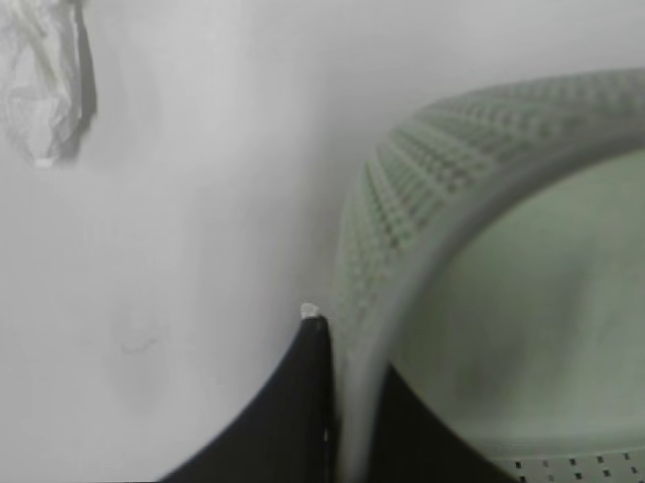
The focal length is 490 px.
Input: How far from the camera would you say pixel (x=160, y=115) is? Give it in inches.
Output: About 8.2in from the camera.
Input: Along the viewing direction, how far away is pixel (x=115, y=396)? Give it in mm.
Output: The depth is 251mm.
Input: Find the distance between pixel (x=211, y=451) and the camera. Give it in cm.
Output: 6.8cm from the camera.
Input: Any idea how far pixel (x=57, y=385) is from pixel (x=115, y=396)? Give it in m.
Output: Close to 0.028m.
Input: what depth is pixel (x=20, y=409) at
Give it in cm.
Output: Looks like 25.3cm.
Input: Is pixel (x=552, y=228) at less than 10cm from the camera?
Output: no
